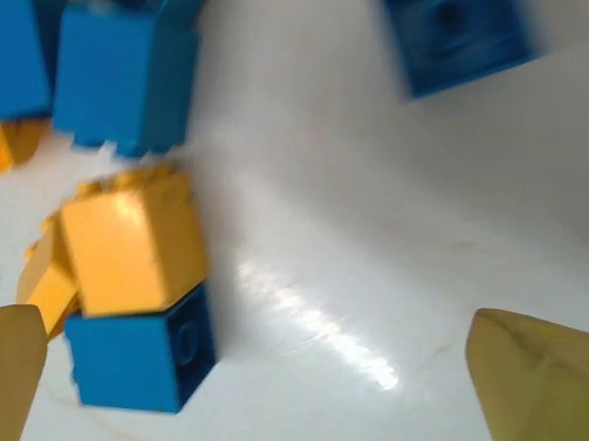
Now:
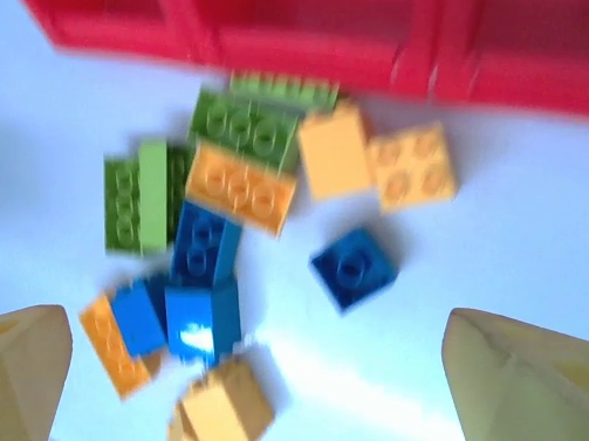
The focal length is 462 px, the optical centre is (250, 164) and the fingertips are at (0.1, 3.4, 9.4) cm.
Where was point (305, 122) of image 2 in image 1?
out of view
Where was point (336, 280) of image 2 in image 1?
[418, 35]
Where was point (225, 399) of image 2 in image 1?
[139, 219]
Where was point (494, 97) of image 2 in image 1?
out of view
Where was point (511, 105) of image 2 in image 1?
out of view
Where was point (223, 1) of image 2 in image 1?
out of view
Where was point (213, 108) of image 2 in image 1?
out of view
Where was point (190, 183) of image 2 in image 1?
out of view
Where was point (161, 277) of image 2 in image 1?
out of view
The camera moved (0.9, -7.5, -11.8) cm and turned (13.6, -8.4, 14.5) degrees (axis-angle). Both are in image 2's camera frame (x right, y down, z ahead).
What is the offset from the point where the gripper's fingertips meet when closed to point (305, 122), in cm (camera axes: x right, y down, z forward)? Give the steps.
Same point in image 1: out of view, so can't triangulate
Estimated depth ≈ 23.7 cm
Right of the camera = (x - centre x) · depth / focal length = (305 - 250) · 23.7 / 462 = 2.8 cm
Down from the camera = (y - centre y) · depth / focal length = (122 - 164) · 23.7 / 462 = -2.2 cm
Offset = (right, down, depth) - fingertips = (2.8, -2.2, 23.7) - (0.1, 3.4, 9.4) = (2.7, -5.6, 14.3) cm
Between the fingers? no
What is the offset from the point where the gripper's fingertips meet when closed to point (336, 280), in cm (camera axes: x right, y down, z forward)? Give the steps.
Same point in image 1: (418, 35)
Lens distortion: small
With the camera's turn undone = (418, 35) rotated by (-13.6, 8.4, -14.5) degrees = (463, 96)
Parallax in y = 96 - 280 = -184 px
Pixels from centre = 96 - 164 = -68 px
Depth = (focal length · move down - pixels from centre · move ahead) / parallax = (462 · (-7.5) - (-68) · (-11.8)) / (-184) = (-3465 - 802.4) / (-184) = -4267.4 / (-184) = 23.2 cm
Right of the camera = (x - centre x) · depth / focal length = (336 - 250) · 23.2 / 462 = 4.3 cm
Down from the camera = (y - centre y) · depth / focal length = (280 - 164) · 23.2 / 462 = 5.8 cm
Offset = (right, down, depth) - fingertips = (4.3, 5.8, 23.2) - (0.1, 3.4, 9.4) = (4.2, 2.4, 13.8) cm
Between the fingers? no
